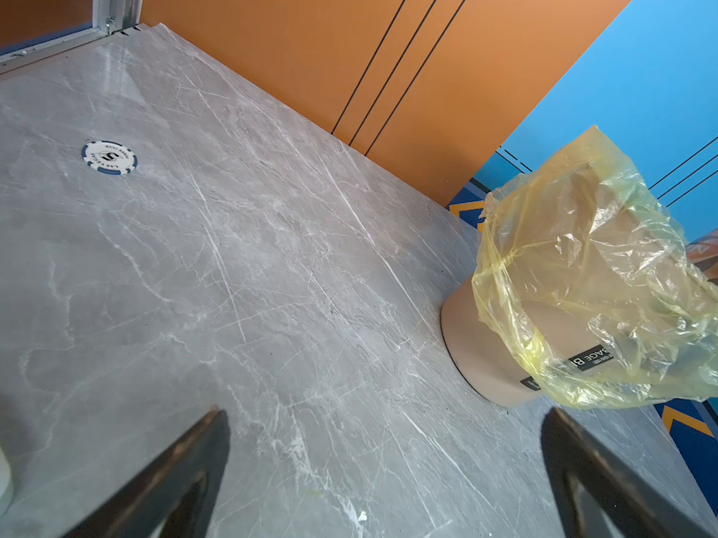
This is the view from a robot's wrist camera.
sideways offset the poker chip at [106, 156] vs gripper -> left by 25.6cm
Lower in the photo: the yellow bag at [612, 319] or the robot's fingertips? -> the robot's fingertips
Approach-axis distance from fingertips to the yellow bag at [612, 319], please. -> 13.4cm
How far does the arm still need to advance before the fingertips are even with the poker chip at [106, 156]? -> 24.6cm
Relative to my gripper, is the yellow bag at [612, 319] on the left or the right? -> right
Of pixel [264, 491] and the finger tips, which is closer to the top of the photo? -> the finger tips
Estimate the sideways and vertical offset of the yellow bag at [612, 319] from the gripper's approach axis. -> right by 17.5cm / down by 7.3cm
